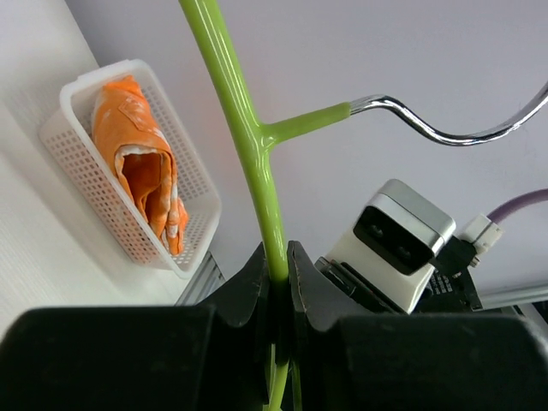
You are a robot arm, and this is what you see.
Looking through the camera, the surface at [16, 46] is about 49.4 centimeters away.
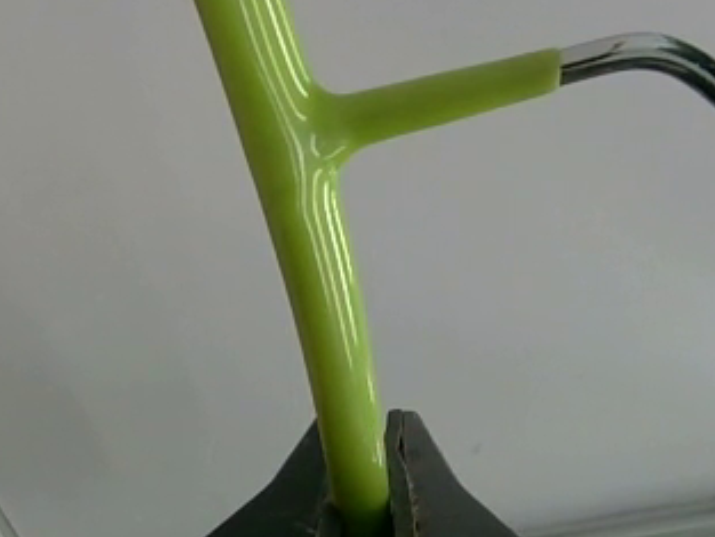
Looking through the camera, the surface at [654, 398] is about 76.3 centimeters away.
